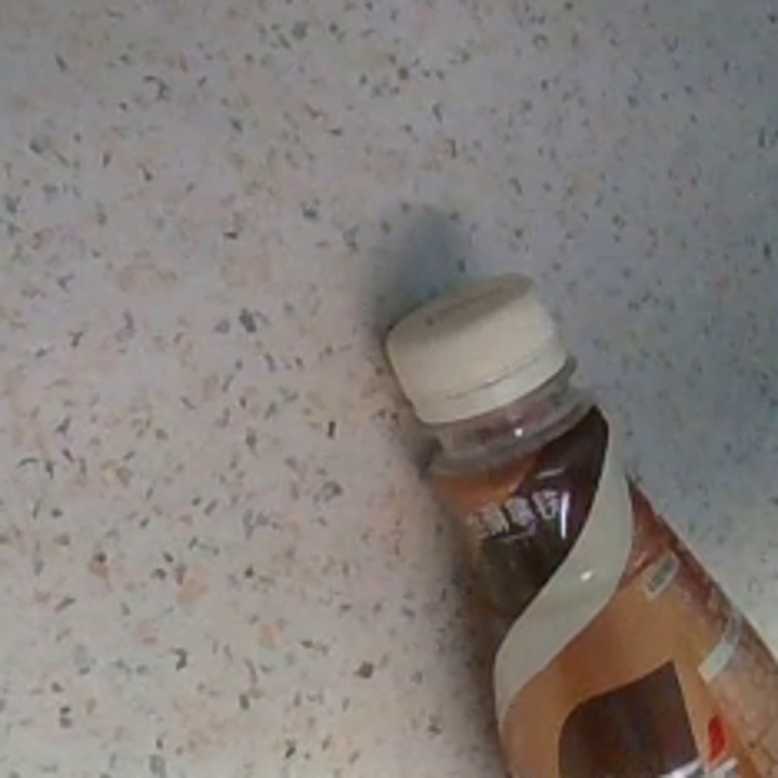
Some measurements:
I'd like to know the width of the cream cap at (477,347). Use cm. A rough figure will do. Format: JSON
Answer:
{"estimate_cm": 3}
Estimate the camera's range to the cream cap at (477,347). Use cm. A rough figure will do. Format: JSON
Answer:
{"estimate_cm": 24}
